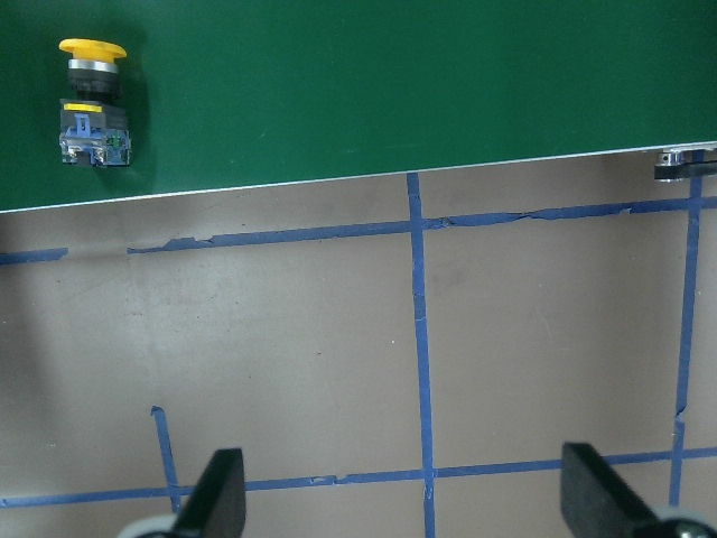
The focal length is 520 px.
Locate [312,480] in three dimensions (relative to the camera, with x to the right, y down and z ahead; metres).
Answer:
(-0.047, 0.202, 0.498)

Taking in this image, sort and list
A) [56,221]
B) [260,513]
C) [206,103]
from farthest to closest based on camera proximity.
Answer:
[260,513], [56,221], [206,103]

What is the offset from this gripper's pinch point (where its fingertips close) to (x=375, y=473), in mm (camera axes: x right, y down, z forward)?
(3, 137, 336)

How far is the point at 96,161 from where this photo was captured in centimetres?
33.9

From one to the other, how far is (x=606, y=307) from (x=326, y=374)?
0.840 feet

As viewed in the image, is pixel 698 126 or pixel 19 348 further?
pixel 19 348

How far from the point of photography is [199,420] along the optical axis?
483 millimetres

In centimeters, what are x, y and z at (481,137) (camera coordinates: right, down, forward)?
(8.2, -9.0, 35.5)

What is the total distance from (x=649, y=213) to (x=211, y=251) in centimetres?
37.5

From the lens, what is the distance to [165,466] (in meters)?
0.494

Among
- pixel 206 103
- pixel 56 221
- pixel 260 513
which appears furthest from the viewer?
pixel 260 513

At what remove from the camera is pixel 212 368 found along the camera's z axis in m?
0.471

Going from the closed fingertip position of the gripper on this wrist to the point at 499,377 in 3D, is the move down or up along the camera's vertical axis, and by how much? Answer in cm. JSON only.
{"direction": "down", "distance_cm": 4.1}

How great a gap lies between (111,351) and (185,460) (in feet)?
0.406

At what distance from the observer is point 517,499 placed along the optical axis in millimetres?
503

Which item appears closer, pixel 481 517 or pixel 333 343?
pixel 333 343

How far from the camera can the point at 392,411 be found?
0.482m

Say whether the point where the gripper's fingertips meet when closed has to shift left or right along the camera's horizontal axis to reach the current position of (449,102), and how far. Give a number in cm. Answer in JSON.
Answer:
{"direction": "right", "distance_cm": 4.8}

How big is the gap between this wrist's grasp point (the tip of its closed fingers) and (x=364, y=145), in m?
0.243

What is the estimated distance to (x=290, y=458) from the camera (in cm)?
49.2

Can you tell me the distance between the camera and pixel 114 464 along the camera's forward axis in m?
0.492

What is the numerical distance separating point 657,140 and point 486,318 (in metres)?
0.193

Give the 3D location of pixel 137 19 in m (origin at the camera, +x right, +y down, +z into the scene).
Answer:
(-0.148, -0.165, 0.343)

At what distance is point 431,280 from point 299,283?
11.5 cm

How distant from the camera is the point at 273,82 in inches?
13.77

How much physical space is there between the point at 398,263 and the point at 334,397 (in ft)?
0.451

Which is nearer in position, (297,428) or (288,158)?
(288,158)
